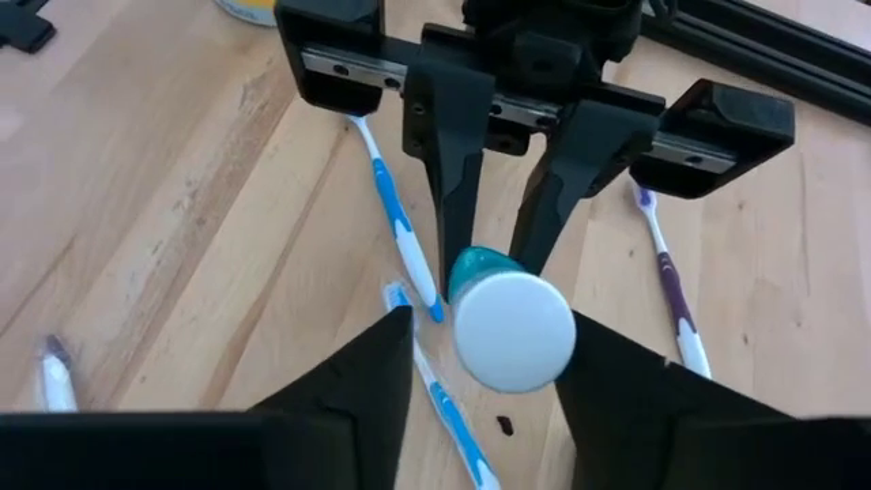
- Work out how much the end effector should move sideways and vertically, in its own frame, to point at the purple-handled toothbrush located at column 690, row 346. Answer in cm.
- Right 16.1 centimetres, down 11.2 centimetres
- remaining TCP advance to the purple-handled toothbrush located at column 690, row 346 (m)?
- Roughly 0.159 metres
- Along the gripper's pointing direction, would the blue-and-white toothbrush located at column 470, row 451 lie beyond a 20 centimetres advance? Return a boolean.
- False
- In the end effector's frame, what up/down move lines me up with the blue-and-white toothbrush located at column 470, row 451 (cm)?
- Down 13.9 centimetres
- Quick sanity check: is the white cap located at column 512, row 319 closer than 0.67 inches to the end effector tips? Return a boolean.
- False
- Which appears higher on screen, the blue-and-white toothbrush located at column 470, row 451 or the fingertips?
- The fingertips
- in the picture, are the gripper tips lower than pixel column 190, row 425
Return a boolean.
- False
